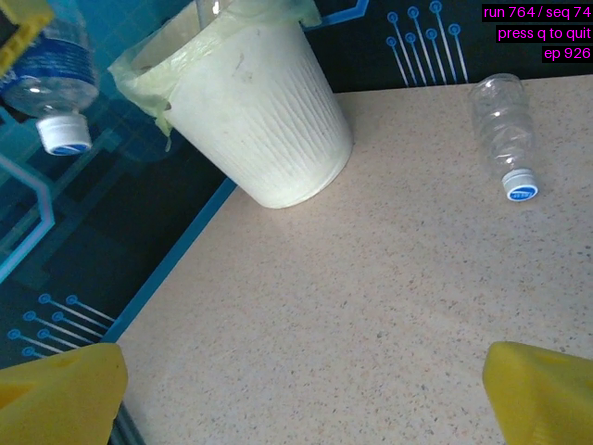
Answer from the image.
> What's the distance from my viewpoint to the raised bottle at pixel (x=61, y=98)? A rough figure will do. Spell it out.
two hundred ninety-three millimetres
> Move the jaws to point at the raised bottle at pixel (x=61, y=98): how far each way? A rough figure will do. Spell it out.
one hundred ninety-five millimetres to the left, thirty-six millimetres up
